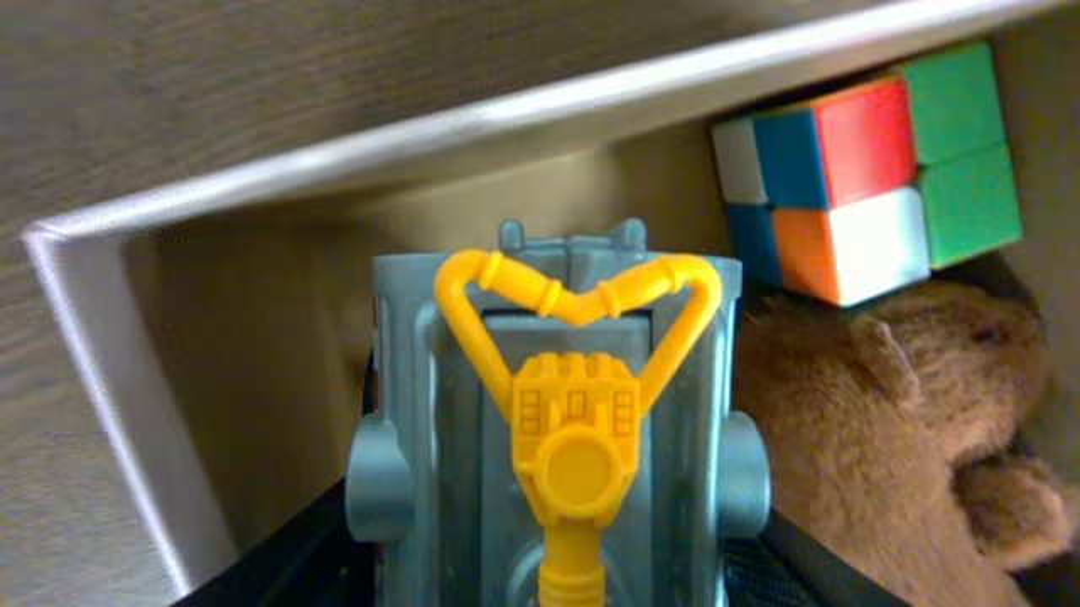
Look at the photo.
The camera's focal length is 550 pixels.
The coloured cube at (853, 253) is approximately 23 mm in width.
